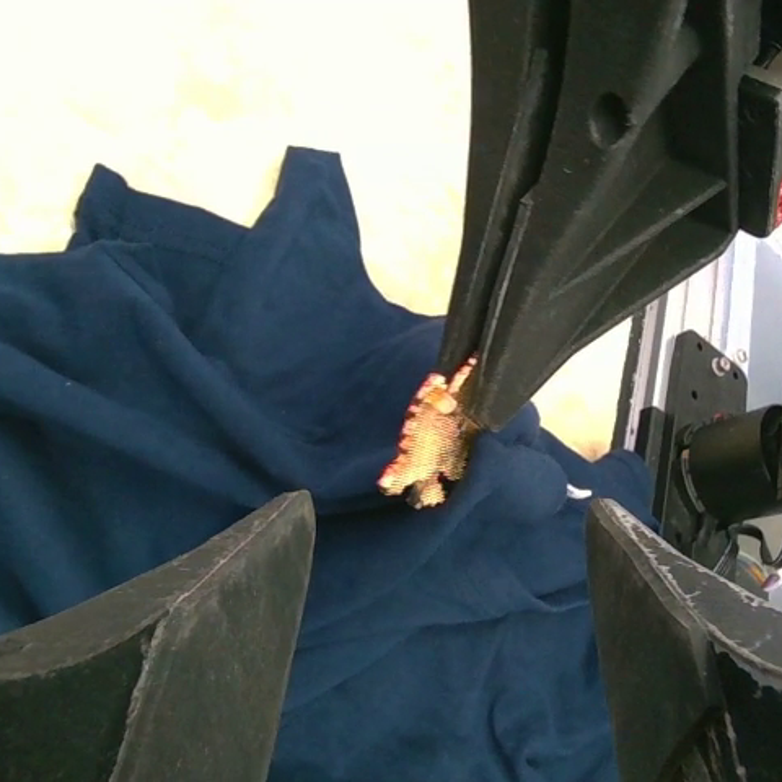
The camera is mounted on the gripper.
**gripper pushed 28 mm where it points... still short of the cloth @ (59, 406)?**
yes

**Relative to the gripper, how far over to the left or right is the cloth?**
left: 121 mm

